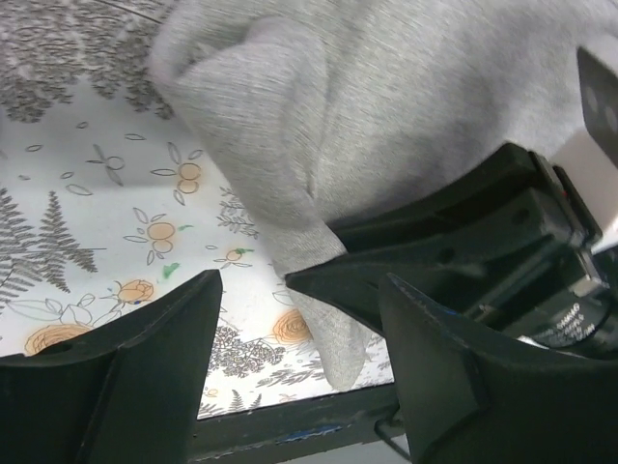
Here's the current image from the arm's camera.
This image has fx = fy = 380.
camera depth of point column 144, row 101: 15.2 cm
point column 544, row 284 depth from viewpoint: 15.4 cm
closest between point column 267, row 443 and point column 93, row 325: point column 93, row 325
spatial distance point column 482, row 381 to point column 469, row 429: 1.2 cm
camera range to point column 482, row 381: 6.4 cm
